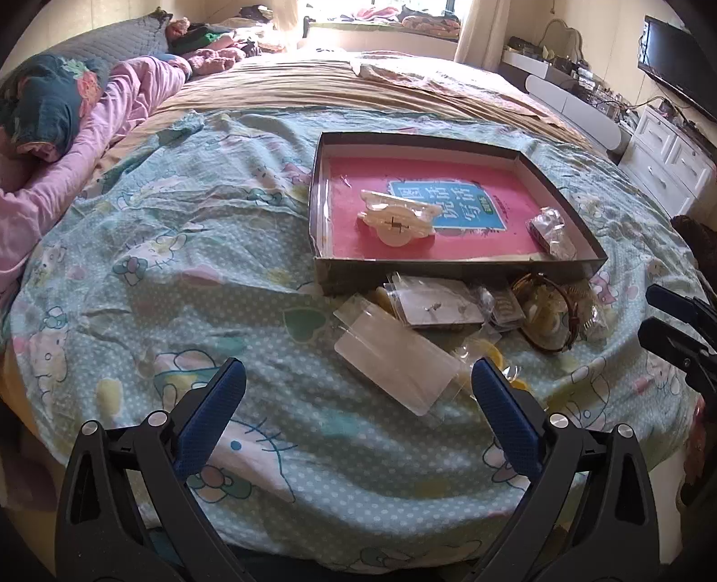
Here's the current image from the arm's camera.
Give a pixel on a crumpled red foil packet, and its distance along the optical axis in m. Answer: This image doesn't seem to have a crumpled red foil packet in it.
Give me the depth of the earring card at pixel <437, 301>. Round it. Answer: It's 0.18 meters away.
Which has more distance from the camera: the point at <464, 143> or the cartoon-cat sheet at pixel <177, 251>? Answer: The point at <464, 143> is more distant.
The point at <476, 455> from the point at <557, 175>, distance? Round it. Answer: Best guess: 0.48 meters.
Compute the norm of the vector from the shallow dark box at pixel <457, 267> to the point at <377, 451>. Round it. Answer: Around 0.13 meters, point to point.
